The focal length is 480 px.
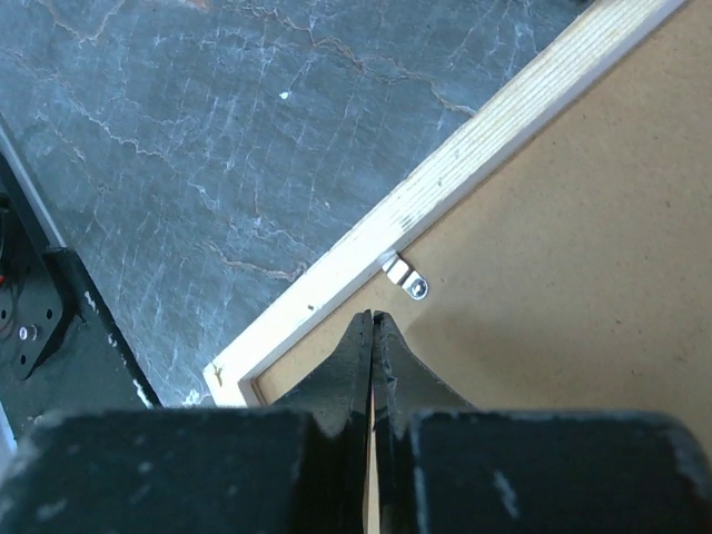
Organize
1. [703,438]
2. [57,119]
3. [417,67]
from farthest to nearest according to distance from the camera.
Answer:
[57,119] → [417,67] → [703,438]

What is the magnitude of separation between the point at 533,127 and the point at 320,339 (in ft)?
0.35

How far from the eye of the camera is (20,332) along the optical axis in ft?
1.00

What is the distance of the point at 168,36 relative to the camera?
10.56 inches

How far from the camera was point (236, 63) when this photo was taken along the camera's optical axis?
23.8 cm

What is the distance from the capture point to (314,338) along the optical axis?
18.8cm

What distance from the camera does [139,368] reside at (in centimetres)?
26.2

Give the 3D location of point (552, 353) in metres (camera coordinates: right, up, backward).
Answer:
(0.058, -0.026, -0.140)

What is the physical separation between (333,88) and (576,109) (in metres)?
0.10

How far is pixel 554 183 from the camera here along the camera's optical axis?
0.14 m

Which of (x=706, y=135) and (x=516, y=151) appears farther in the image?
(x=516, y=151)

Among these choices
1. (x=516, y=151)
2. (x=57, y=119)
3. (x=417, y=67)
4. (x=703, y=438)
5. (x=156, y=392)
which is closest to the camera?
(x=703, y=438)

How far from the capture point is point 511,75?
16.4 cm

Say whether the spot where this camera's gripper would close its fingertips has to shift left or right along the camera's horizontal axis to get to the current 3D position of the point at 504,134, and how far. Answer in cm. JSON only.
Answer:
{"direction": "right", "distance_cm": 4.0}

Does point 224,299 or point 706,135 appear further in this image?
point 224,299

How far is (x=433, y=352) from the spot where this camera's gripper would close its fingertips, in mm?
26

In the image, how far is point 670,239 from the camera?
0.12 metres

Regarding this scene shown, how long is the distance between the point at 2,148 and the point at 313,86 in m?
0.29

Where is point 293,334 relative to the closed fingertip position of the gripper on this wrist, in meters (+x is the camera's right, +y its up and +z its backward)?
(-0.029, -0.008, -0.035)

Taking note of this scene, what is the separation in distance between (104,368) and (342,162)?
0.605 feet

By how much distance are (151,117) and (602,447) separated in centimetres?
28.9

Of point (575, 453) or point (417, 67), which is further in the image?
point (417, 67)

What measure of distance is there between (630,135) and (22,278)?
345 mm

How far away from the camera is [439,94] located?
17.7 cm

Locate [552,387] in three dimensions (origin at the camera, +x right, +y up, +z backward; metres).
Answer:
(0.058, -0.036, -0.139)

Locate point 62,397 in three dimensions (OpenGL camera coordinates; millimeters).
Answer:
(-173, -78, -291)

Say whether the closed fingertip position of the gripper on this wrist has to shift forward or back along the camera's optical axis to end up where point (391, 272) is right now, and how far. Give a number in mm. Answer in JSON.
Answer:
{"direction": "forward", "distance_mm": 19}
